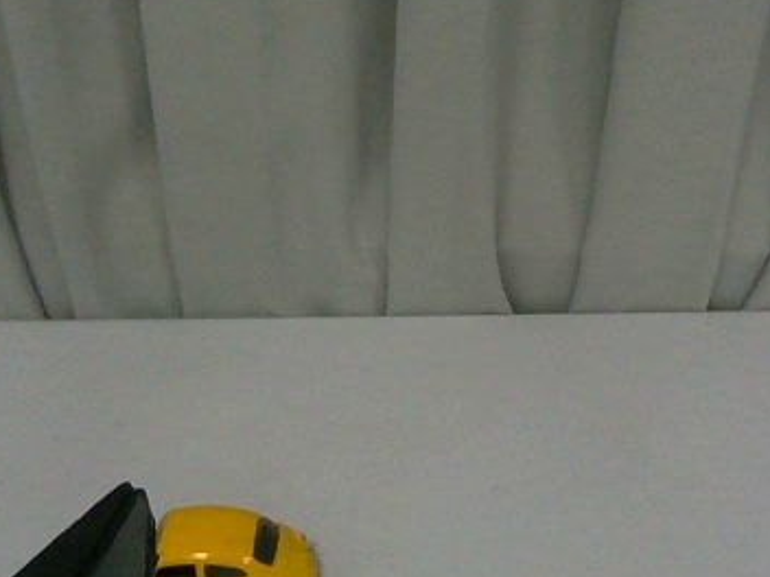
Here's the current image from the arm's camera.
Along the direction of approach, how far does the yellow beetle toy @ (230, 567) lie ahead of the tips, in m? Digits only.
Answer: 0.195
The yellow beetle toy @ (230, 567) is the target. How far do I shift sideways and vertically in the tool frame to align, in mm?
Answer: 81 to the left and 226 down
